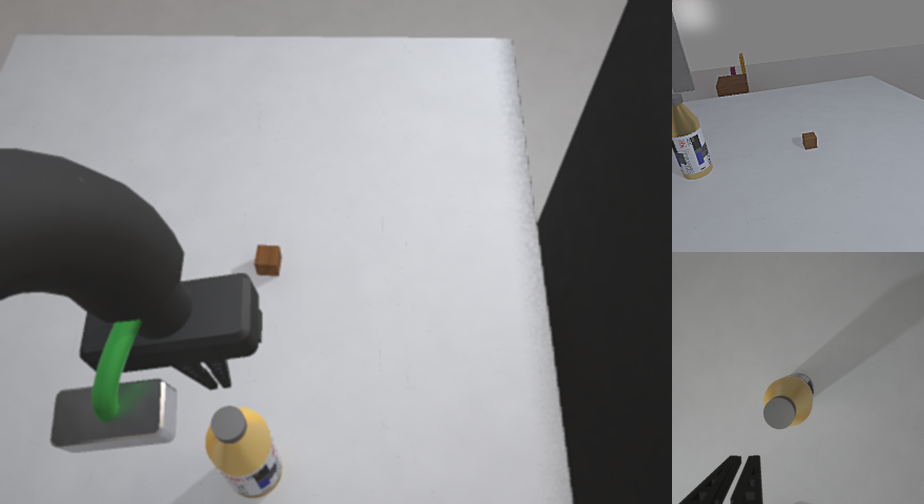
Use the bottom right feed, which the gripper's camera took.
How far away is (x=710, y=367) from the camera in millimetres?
350

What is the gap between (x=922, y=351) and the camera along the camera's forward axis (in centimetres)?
30.8

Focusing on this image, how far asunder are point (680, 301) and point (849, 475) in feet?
1.53

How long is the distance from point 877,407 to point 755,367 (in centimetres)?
23.6

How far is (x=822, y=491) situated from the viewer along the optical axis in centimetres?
34.5

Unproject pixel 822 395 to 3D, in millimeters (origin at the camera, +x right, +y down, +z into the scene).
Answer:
(45, 33, 331)

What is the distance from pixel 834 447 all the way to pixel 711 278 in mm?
396

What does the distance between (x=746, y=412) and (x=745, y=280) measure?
249 millimetres

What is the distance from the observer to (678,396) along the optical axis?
362mm

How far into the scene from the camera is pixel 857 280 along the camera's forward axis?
0.31 meters

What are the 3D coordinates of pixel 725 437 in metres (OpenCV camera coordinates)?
(-0.146, 0.120, 0.358)

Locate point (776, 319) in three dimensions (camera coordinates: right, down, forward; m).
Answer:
(-0.039, -0.107, 0.330)

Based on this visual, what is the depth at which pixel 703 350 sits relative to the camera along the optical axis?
34.9 centimetres

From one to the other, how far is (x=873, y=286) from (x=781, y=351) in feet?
0.64

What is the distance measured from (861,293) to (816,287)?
7.9 centimetres

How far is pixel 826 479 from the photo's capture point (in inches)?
13.48

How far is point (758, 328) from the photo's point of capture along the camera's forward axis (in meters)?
0.33

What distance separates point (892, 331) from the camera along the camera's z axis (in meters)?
0.31
